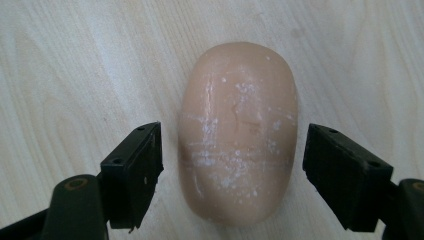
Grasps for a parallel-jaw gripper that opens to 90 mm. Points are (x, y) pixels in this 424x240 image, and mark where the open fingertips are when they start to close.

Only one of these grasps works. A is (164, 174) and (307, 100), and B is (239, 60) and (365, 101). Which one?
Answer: A

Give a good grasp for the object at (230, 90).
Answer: [[160, 128], [306, 132]]

